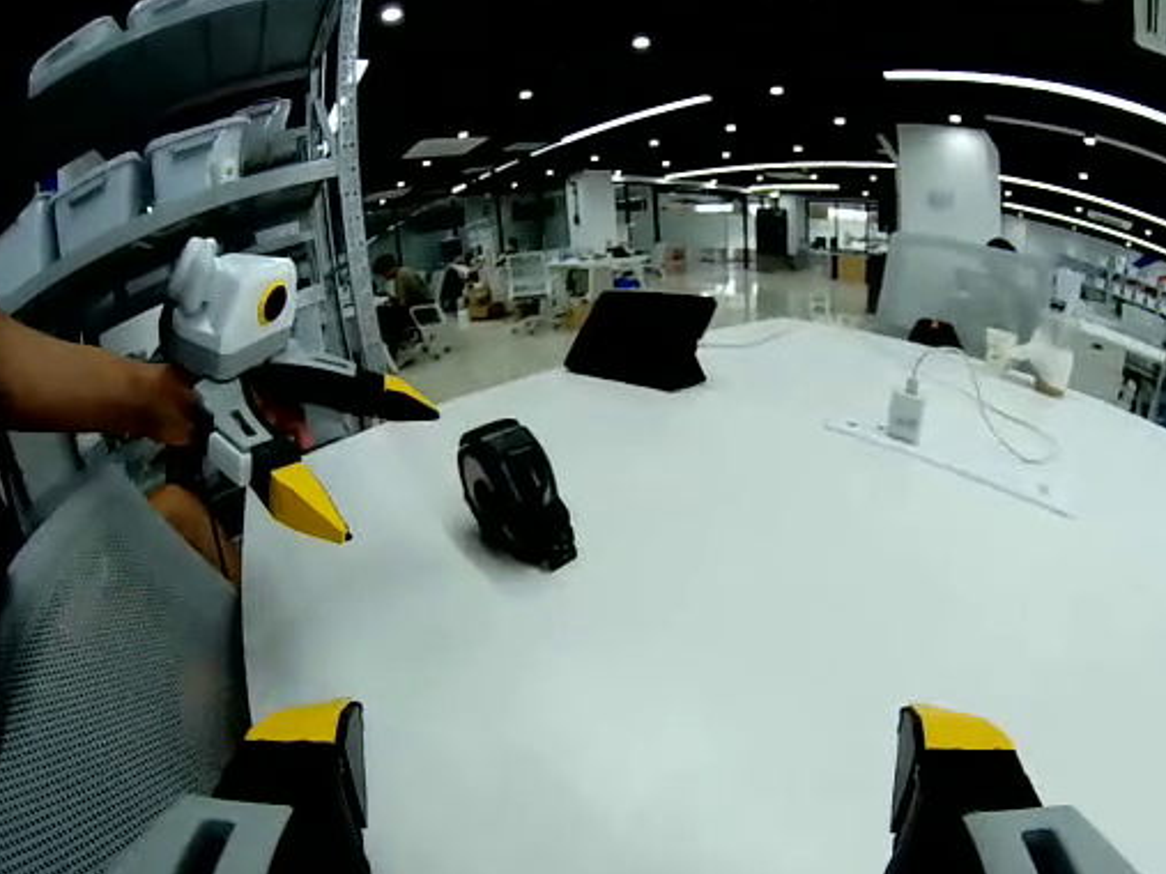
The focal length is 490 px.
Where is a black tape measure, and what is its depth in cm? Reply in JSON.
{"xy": [511, 488], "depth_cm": 31.0}
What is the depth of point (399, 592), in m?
0.304
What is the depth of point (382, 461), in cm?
50.4
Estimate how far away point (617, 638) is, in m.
0.263
